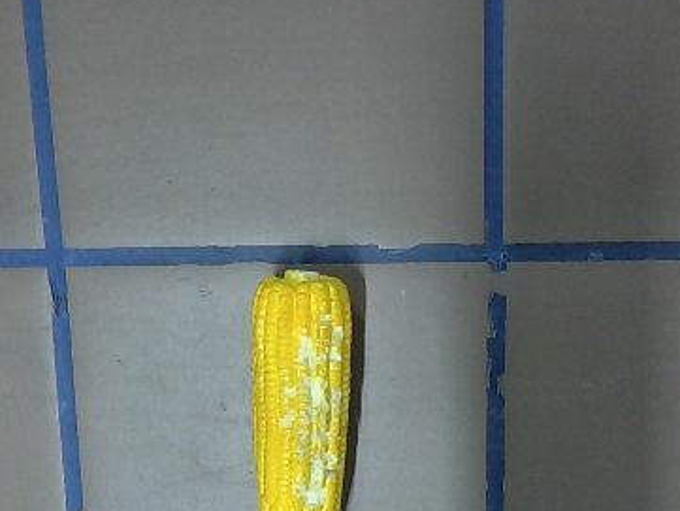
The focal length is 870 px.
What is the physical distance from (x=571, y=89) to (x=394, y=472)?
0.228m

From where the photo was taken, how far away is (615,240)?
458 millimetres

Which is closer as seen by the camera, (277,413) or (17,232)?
(277,413)

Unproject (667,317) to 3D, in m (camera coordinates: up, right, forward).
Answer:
(-0.033, 0.176, 0.460)

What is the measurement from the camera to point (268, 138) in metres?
0.467

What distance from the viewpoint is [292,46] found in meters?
0.460

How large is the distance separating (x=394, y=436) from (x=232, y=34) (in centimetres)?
23.2

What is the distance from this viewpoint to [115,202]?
1.569 ft

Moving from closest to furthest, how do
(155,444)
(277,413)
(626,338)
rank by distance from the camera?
(277,413), (626,338), (155,444)

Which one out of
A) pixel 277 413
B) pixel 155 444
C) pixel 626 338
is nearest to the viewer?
pixel 277 413

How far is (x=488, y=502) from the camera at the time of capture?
48.1cm

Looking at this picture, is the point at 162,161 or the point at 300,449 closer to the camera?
the point at 300,449

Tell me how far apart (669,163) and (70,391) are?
34.8cm

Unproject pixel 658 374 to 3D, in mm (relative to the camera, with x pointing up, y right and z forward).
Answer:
(-64, 173, 464)

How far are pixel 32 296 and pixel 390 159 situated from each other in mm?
210

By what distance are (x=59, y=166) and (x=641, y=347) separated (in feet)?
1.074

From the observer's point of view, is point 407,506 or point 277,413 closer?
point 277,413

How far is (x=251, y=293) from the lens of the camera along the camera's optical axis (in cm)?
47.8

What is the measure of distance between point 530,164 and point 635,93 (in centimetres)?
6.4

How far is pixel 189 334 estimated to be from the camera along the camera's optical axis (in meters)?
0.484

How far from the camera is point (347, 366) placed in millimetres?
450

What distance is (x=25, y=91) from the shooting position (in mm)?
475

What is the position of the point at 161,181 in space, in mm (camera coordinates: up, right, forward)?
(39, -95, 475)
